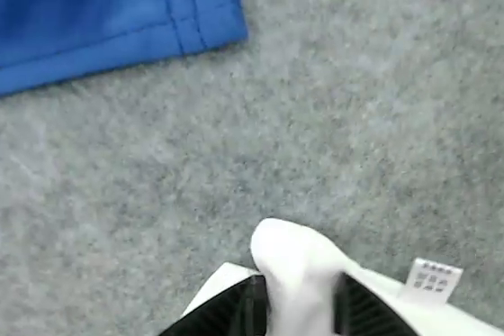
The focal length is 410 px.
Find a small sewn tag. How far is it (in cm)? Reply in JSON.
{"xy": [432, 278], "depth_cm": 13.4}
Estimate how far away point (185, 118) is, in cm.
11.9
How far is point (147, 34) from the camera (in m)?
0.108
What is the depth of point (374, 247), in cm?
13.2
